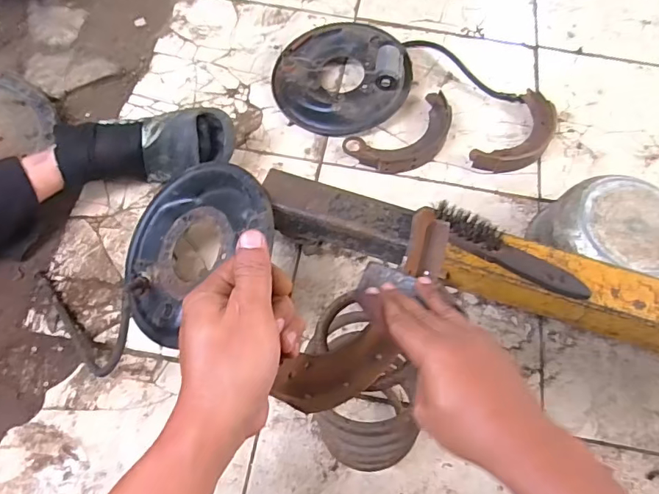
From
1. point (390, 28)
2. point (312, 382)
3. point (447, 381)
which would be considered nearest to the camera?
point (447, 381)

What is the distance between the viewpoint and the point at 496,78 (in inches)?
39.98

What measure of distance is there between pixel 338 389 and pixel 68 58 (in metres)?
0.923

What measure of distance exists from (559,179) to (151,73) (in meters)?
0.822

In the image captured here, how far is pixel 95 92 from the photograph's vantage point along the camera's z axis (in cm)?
95.4

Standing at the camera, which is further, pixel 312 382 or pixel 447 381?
pixel 312 382

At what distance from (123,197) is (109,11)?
0.476 metres

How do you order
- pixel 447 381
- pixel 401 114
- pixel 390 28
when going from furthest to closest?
pixel 390 28, pixel 401 114, pixel 447 381

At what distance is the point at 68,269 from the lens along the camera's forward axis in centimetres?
79.9

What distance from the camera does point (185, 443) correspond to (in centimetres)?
25.8

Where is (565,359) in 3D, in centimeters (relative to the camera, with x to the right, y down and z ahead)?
(36.3, 17.3, 75.4)

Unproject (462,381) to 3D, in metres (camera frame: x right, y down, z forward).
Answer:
(0.086, 0.087, 0.316)

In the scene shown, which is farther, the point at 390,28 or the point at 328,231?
the point at 390,28

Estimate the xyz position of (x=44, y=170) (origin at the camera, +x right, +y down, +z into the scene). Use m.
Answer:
(-0.439, -0.117, 0.755)

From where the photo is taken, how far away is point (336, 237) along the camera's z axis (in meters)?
0.695

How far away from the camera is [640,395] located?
74.1 cm

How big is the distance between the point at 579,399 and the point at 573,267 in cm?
22.3

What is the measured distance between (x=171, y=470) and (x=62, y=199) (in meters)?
0.696

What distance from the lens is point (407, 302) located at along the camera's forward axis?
0.383m

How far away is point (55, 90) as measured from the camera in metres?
0.931

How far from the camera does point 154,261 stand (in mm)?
761

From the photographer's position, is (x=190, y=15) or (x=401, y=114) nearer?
(x=401, y=114)

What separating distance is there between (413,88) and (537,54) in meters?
0.291
